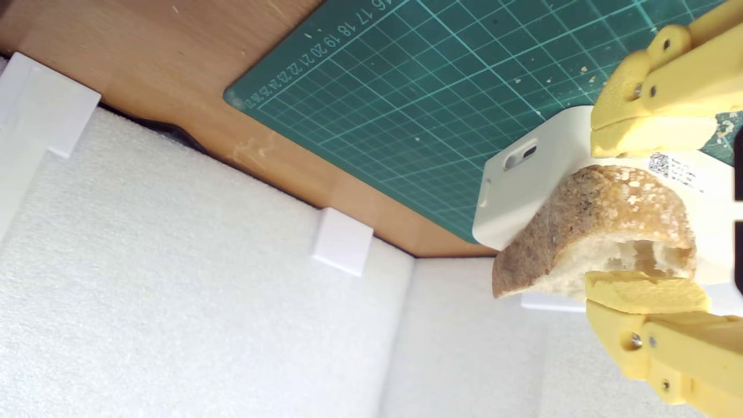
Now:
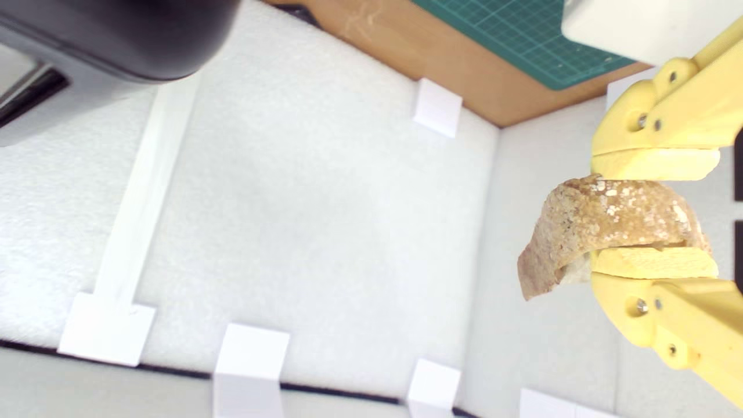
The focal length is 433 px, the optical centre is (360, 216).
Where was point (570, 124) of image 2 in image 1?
[488, 279]
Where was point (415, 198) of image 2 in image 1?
[308, 351]
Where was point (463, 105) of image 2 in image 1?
[375, 236]
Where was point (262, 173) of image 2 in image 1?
[94, 340]
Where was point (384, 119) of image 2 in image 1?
[276, 257]
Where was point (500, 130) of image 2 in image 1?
[416, 260]
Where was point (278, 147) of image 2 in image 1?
[122, 303]
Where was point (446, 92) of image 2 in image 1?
[355, 222]
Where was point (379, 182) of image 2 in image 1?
[262, 336]
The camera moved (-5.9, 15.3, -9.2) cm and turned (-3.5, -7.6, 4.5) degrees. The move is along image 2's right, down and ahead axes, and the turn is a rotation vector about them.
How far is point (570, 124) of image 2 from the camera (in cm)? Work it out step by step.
Match in image 1: (488, 279)
Lens distortion: small
Corrected for the turn = (488, 279) rotated by (3.5, 7.6, -4.5) degrees = (556, 242)
Disparity in y = 242 − 124 = 118 px
Pixels from centre = 242 − 216 = 26 px
Depth = (focal length × move down − pixels from centre × move ahead) ÷ disparity = (433 × 15.3 − 26 × (-9.2)) ÷ 118 = (6624.9 − (-239.2)) ÷ 118 = 6864.1 ÷ 118 = 58.2 cm
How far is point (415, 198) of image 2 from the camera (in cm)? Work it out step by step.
Match in image 1: (308, 351)
Lens distortion: small
Corrected for the turn = (308, 351) rotated by (3.5, 7.6, -4.5) degrees = (375, 323)
Disparity in y = 323 − 198 = 125 px
Pixels from centre = 323 − 216 = 107 px
Depth = (focal length × move down − pixels from centre × move ahead) ÷ disparity = (433 × 15.3 − 107 × (-9.2)) ÷ 125 = (6624.9 − (-984.4)) ÷ 125 = 7609.3 ÷ 125 = 60.9 cm
